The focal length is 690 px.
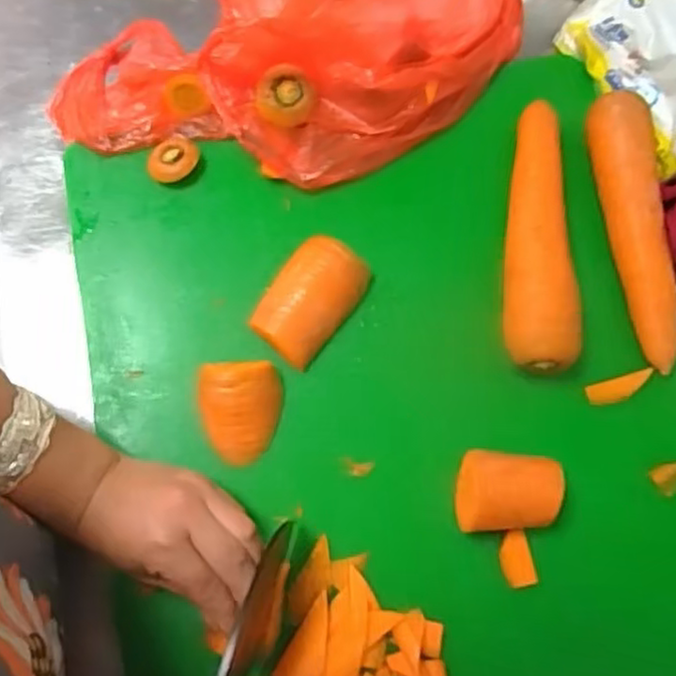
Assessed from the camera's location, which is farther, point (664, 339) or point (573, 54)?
point (573, 54)

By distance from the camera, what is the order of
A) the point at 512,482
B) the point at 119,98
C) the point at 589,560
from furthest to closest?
the point at 119,98, the point at 589,560, the point at 512,482

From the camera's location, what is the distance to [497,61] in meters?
0.519

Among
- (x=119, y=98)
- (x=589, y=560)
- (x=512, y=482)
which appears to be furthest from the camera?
(x=119, y=98)

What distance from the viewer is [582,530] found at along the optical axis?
1.553 ft

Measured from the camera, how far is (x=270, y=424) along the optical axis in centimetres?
45.7

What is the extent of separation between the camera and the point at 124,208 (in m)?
0.493

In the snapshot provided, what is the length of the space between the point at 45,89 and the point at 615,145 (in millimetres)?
424

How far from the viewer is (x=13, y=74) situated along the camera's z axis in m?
0.518

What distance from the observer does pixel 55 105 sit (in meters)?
0.511

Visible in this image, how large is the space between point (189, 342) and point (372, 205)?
6.62 inches

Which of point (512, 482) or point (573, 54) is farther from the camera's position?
point (573, 54)

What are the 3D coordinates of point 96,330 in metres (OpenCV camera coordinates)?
(-0.171, -0.005, 0.474)

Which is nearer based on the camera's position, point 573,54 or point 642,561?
point 642,561

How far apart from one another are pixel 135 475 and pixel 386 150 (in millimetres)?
286

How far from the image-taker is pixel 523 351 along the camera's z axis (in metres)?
0.454

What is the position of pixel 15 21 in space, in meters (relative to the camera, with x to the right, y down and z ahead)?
(-0.269, -0.265, 0.536)

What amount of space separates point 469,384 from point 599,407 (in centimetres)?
8.5

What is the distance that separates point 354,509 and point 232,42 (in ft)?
1.081

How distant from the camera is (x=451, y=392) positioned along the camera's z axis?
480mm

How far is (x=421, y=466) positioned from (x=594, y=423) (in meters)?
0.119

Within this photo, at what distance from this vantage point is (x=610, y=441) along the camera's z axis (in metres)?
0.482

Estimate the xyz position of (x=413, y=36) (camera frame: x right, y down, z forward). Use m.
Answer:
(0.055, -0.222, 0.502)
